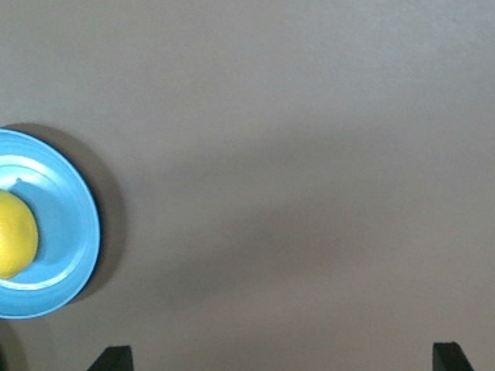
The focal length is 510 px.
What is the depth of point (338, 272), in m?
0.518
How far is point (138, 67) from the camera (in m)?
0.494
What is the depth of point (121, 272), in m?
0.533
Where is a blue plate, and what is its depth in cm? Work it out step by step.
Position in the image: (7, 157)
Endpoints: (3, 129), (3, 316)
Size in pixels = 316 - 129 = 187 px
Physical size ≈ 19.6 cm
Depth = focal length · physical size / size in pixels = 510 · 19.6 / 187 = 53.5 cm
